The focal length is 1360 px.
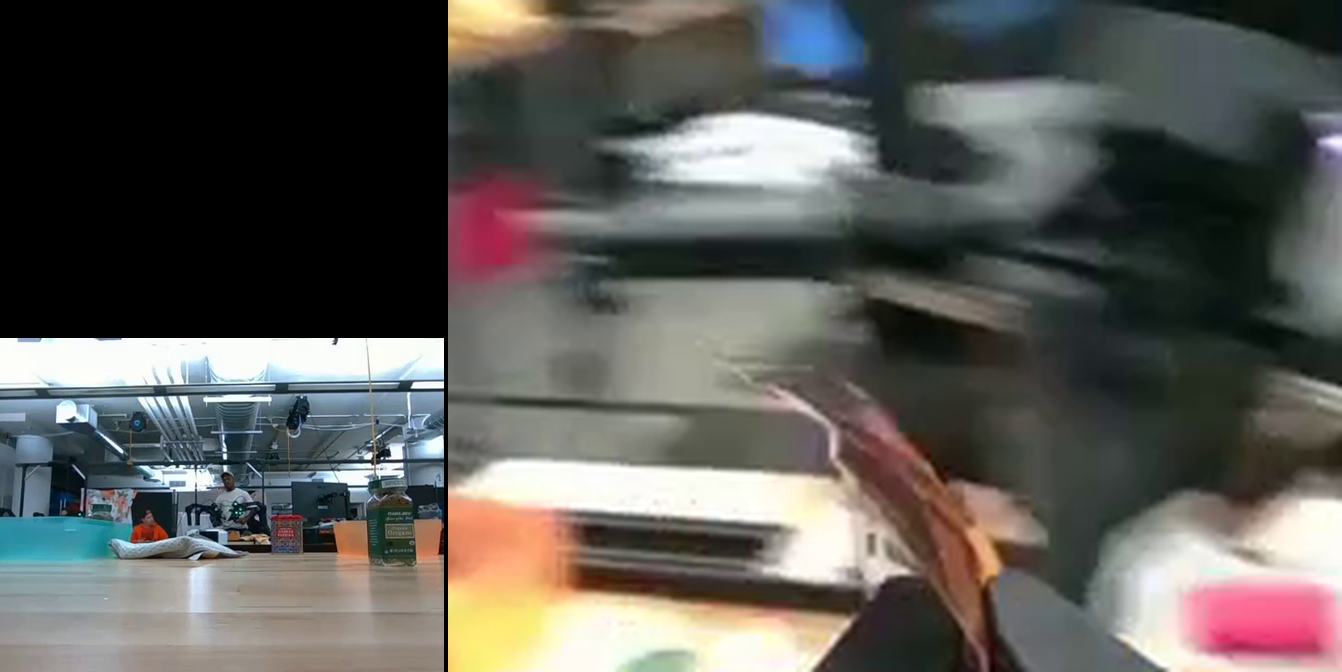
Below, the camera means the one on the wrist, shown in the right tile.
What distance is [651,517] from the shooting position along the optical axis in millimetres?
941

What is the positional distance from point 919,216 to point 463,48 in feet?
10.550

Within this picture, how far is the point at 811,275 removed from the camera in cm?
120.5

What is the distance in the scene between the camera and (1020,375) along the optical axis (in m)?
0.346

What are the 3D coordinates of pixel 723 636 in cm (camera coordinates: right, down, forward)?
(-10.4, 18.1, 80.8)

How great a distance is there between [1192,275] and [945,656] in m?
0.268

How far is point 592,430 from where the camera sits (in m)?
3.697

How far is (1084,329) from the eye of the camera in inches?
13.63

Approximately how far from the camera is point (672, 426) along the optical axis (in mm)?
3667

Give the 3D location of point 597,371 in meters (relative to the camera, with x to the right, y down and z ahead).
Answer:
(-0.880, 0.108, 3.974)

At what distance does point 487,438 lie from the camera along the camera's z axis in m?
3.675

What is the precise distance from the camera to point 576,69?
12.605 feet

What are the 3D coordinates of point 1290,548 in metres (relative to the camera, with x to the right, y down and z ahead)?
(0.211, 0.114, 0.734)

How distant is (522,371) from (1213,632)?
362.8cm

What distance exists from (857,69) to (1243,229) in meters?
0.371

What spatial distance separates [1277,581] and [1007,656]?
0.649m

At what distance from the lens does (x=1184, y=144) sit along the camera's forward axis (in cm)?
32.4
